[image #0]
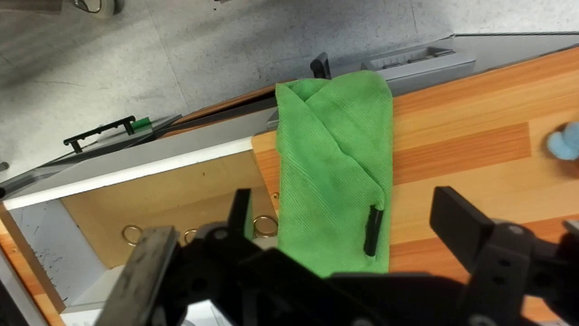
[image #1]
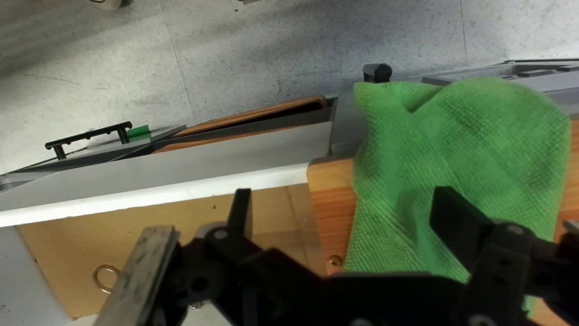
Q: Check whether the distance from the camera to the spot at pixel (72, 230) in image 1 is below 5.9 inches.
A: No
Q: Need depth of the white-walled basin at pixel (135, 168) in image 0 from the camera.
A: Its depth is about 14.9 inches.
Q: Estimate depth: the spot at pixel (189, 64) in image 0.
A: 35.4 inches, roughly.
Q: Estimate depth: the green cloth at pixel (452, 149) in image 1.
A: Looks like 6.3 inches.
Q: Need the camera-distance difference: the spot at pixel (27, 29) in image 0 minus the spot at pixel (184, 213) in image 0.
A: 18.9 inches farther.
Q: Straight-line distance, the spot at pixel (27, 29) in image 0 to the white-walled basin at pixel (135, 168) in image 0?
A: About 35.1 inches apart.
